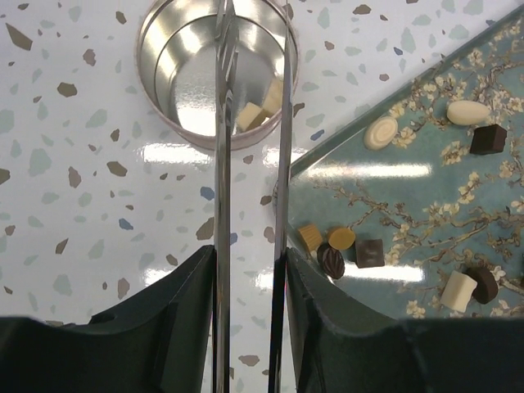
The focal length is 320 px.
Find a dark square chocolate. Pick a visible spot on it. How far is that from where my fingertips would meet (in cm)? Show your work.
Where the fingertips would meet: at (249, 251), depth: about 14.8 cm
Dark square chocolate: at (370, 250), depth: about 30.5 cm
Ahead = object depth - fingertip depth = 30.5 - 14.8 = 15.7 cm
Right of the fingertips: about 10.7 cm
Down from the fingertips: about 2.4 cm
Distance = sqrt(ahead^2 + right^2 + down^2) = sqrt(15.7^2 + 10.7^2 + 2.4^2) = 19.2 cm
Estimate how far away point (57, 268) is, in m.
0.310
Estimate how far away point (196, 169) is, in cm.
31.9
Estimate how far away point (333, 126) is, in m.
0.327
